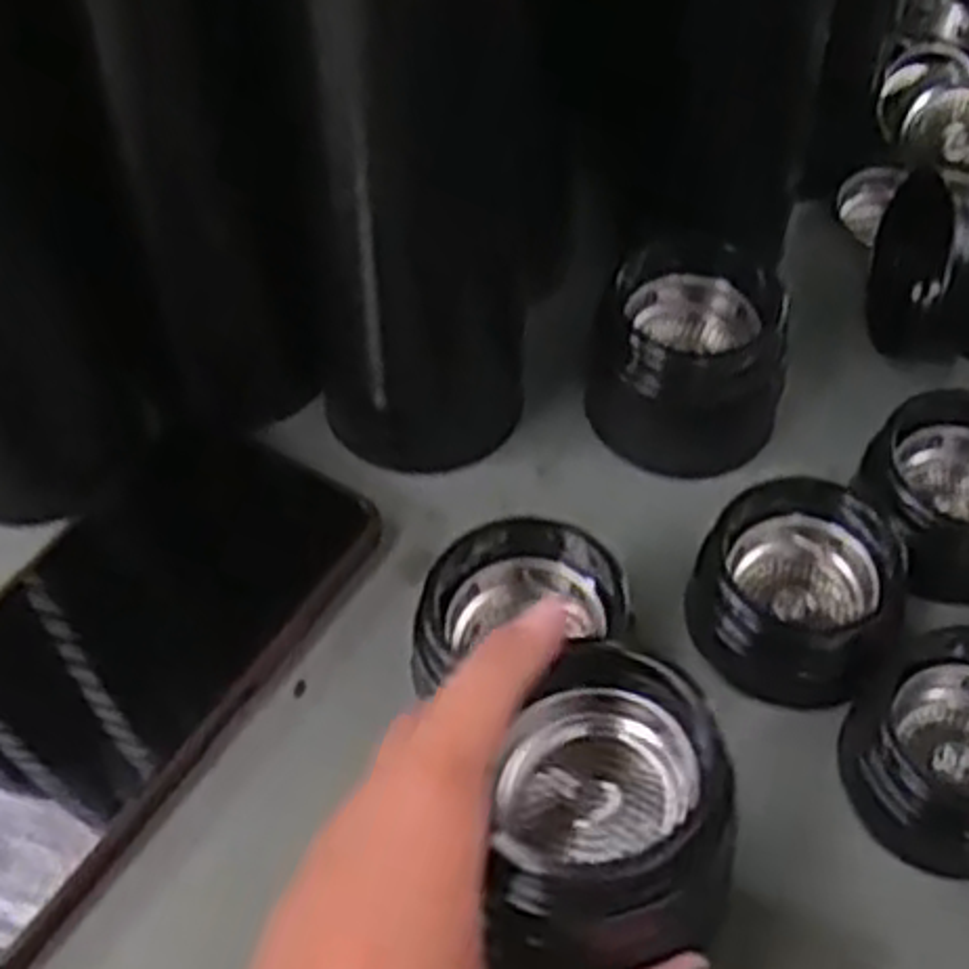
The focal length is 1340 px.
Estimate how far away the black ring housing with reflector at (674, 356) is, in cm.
42.7
